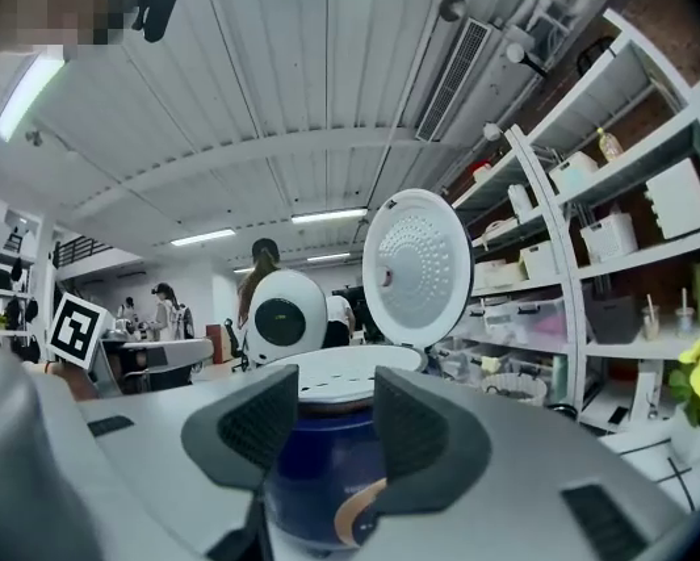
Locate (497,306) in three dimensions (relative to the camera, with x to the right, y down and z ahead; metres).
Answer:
(1.109, 0.205, 1.333)

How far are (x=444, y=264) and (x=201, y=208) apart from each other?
352.6cm

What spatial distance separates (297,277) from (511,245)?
7.129 ft

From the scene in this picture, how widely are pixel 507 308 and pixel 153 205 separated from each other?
430.8 centimetres

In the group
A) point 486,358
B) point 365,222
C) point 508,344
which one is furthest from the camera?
point 365,222

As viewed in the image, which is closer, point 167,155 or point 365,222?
point 167,155

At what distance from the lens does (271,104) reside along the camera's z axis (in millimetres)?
1317

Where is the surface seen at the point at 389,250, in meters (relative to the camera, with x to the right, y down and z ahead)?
(0.078, -0.059, 0.387)

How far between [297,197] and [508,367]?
10.813ft

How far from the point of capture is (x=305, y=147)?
172.6 centimetres

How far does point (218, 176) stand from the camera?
2.005 meters

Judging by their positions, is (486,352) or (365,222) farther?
(365,222)

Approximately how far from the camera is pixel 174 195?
2021 millimetres

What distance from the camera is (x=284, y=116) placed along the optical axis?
58.16 inches

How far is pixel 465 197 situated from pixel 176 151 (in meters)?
2.929

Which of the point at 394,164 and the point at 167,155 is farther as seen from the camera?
the point at 394,164

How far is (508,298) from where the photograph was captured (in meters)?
1.427

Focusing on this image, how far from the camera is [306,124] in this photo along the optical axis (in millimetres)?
1618

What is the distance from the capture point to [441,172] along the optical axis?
8.924ft

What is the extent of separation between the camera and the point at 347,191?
9.817 ft

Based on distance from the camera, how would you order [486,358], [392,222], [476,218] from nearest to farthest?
[392,222] < [486,358] < [476,218]

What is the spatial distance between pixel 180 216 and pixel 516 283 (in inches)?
169.68

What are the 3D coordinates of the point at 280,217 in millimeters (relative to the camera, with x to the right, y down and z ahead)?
(-1283, -1170, 3445)
